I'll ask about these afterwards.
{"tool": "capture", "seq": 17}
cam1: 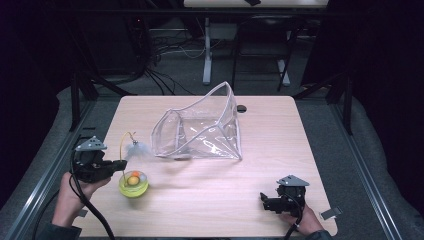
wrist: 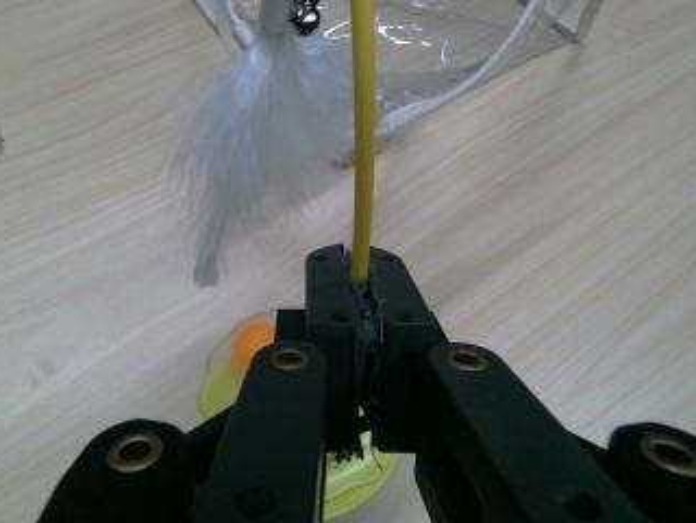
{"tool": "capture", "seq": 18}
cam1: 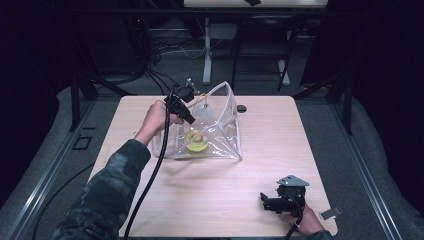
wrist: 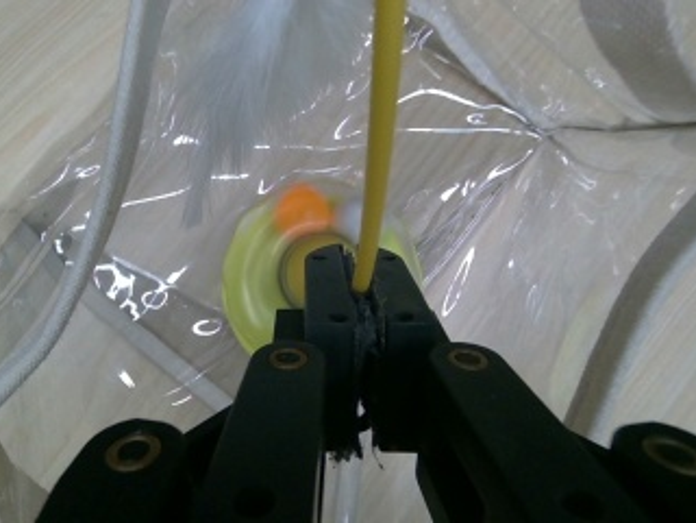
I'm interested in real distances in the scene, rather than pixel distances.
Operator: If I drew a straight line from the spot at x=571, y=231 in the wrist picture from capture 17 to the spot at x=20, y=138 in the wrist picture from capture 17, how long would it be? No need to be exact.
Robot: Somewhere around 36 cm.
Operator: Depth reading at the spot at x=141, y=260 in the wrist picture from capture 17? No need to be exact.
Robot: 26 cm from the camera.
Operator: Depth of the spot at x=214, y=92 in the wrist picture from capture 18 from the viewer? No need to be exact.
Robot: 26 cm, roughly.
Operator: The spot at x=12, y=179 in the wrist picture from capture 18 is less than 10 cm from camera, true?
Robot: No.
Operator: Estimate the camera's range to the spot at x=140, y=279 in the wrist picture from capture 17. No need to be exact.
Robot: The spot at x=140, y=279 in the wrist picture from capture 17 sits about 26 cm away.
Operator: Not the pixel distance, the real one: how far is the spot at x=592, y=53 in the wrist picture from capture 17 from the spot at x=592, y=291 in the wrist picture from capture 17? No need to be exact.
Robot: Looks like 21 cm.
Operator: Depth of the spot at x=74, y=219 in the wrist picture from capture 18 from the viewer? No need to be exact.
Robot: I'd say 25 cm.
